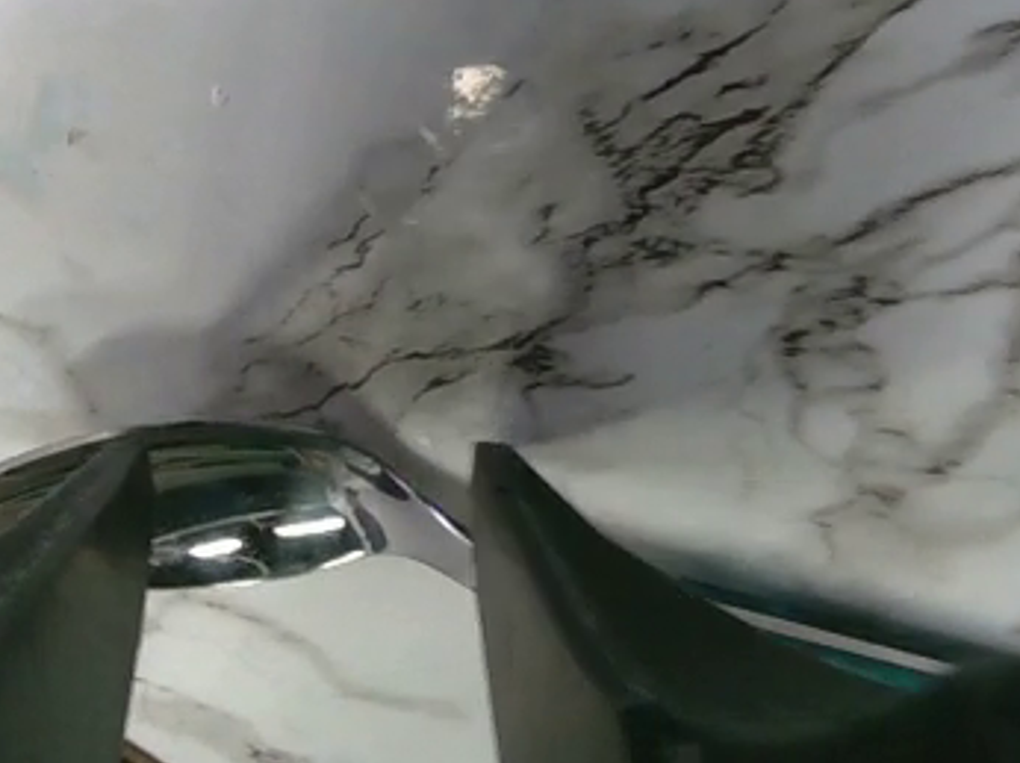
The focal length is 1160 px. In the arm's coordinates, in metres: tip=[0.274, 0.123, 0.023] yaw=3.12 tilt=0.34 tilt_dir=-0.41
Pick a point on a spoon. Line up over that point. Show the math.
Spoon: pixel (252, 499)
Going straight down, the gripper lands at: (340, 403)
Gap right in the image ≈ -0.010 m
Gap up in the image ≈ -0.012 m
Image right, in the arm's axes = (cos(yaw), sin(yaw)) = (cos(3.12), sin(3.12)) = (-1.000, 0.022)
Image up, in the arm's axes = (-sin(yaw), cos(yaw)) = (-0.022, -1.000)
Move = gap right * image right + gap up * image up = -0.010 * (-1.000, 0.022) + (-0.012) * (-0.022, -1.000) = (0.010, 0.012) m
New position = tip + move = (0.274, 0.123) + (0.010, 0.012) = (0.284, 0.135) m
Length of the move = sqrt(0.010^2 + 0.012^2) = 0.016 m
Already lined up (within 0.02 m)? 0.016 < 0.02, so yes
